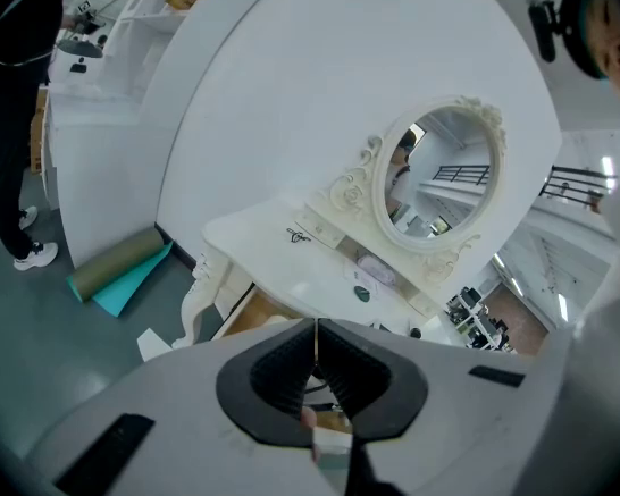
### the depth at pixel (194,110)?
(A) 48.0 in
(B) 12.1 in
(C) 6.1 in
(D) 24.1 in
(D)

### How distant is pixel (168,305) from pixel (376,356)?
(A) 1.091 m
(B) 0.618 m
(A)

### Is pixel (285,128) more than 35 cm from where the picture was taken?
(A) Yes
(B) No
(A)

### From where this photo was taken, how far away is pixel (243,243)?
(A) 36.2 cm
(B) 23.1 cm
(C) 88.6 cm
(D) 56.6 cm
(A)

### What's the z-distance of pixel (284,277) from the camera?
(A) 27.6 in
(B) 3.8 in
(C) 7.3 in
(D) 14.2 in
(D)

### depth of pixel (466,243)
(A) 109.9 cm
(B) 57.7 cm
(B)

